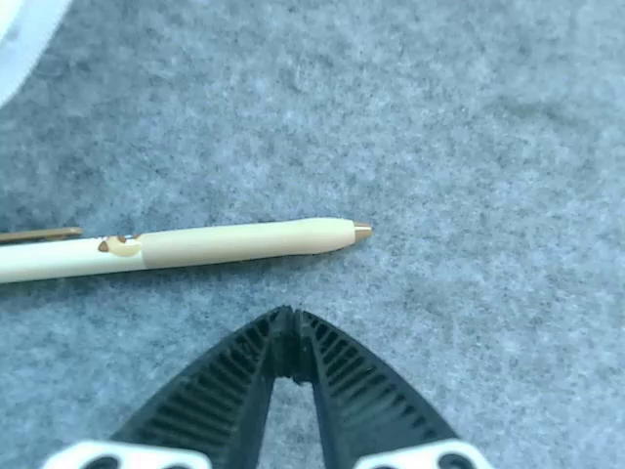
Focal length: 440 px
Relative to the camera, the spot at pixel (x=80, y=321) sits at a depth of 13.4 cm.
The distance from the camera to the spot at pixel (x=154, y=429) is 8.1 cm.
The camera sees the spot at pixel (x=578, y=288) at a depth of 14.7 cm.
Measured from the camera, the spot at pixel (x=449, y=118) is 15.2 cm away.
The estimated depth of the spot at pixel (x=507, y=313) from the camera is 14.4 cm.
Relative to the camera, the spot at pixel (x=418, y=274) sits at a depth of 14.4 cm.
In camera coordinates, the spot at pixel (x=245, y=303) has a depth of 13.8 cm.
